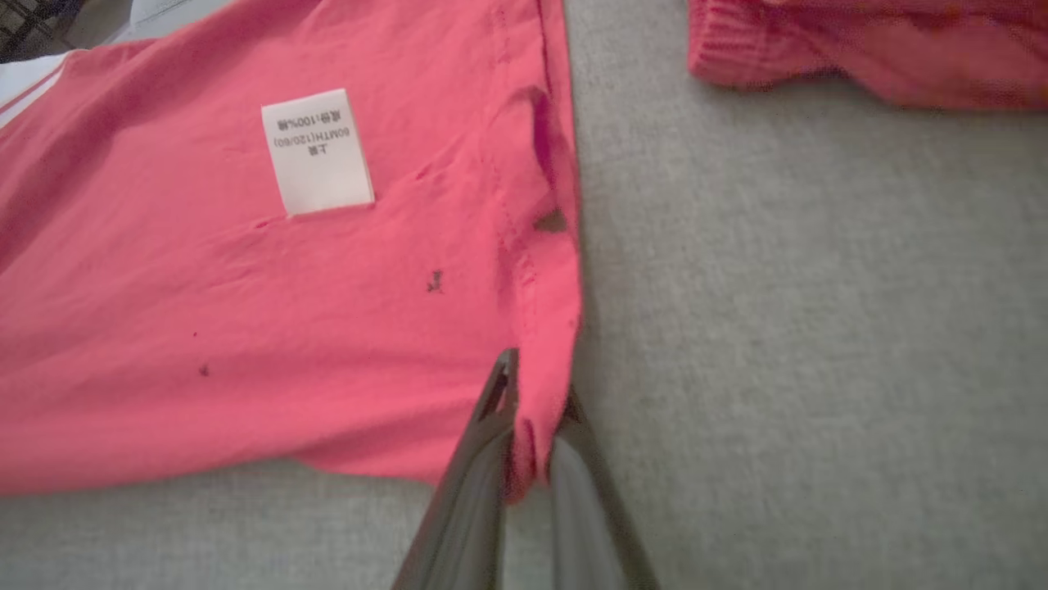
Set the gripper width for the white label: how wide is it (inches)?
1.0
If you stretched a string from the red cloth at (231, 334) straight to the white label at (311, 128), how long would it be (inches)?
2.6
